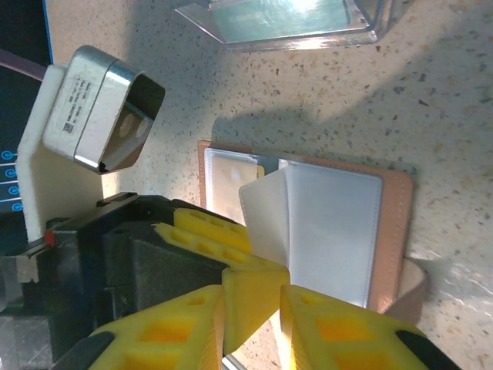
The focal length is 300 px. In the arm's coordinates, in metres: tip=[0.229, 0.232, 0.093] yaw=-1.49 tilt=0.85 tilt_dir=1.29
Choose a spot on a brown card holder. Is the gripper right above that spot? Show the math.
Brown card holder: pixel (399, 281)
Spot straight below the gripper: (368, 238)
Gap right in the image ≈ 0.014 m
Gap up in the image ≈ -0.020 m
Image right, in the arm's axes = (cos(yaw), sin(yaw)) = (cos(-1.49), sin(-1.49)) = (0.081, -0.997)
Image up, in the arm's axes = (-sin(yaw), cos(yaw)) = (0.997, 0.081)
Move = gap right × image right + gap up × image up = 0.014 × (0.081, -0.997) + (-0.020) × (0.997, 0.081) = (-0.019, -0.016) m
Target = tip + move = (0.229, 0.232) + (-0.019, -0.016) = (0.210, 0.216) m
Length of the move = √((-0.019)² + (-0.016)²) = 0.025 m
Lined up (within 0.02 m)? 0.025 ≥ 0.02, so no
